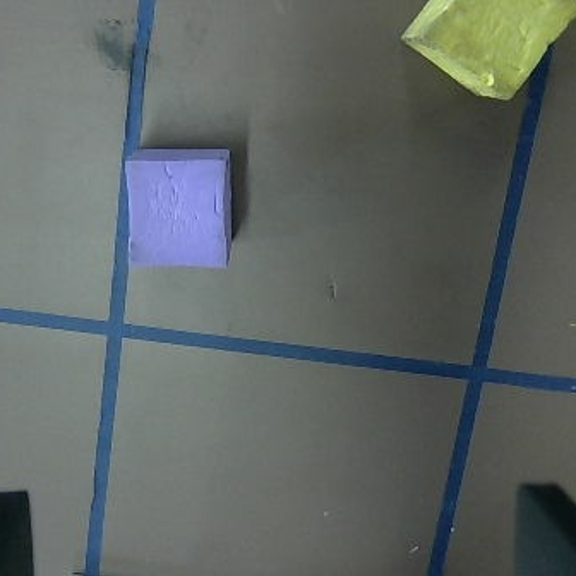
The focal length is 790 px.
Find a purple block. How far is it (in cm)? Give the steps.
Pixel: (179, 189)
Opposite edges: (178, 150), (178, 264)
Size in the image = 264 - 150 = 114 px
True size: about 6.5 cm
Depth = focal length * true size / size in the image = 790 * 6.5 / 114 = 45.0 cm
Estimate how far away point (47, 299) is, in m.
0.524
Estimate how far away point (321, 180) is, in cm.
49.8
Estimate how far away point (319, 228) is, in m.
0.505
